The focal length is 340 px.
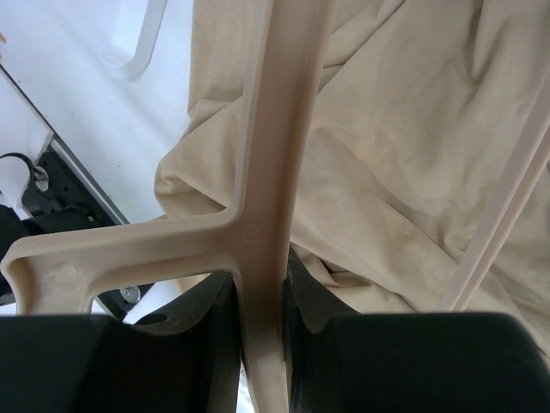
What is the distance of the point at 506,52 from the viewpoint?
0.618 feet

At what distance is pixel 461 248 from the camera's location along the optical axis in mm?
229

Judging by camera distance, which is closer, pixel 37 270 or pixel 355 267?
pixel 37 270

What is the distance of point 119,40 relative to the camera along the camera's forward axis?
29.0 cm

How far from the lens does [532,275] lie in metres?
0.212

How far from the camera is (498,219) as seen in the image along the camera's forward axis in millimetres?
215

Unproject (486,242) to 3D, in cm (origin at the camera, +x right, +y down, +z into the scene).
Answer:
(13.7, 2.2, 21.9)

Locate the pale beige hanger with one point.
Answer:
(273,164)

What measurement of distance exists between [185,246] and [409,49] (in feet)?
0.635

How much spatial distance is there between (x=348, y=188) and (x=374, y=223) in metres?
0.029

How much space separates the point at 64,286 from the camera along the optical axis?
3.28 inches

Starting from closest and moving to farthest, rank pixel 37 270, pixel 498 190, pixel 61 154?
pixel 37 270, pixel 498 190, pixel 61 154

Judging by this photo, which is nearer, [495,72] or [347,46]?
[495,72]

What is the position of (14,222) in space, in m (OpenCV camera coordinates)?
(-0.225, 0.011, 0.287)

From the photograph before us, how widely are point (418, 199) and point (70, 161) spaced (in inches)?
14.22

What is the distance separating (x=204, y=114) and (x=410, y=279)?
0.196 meters

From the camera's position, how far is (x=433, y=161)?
221 millimetres

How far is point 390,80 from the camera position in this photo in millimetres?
219
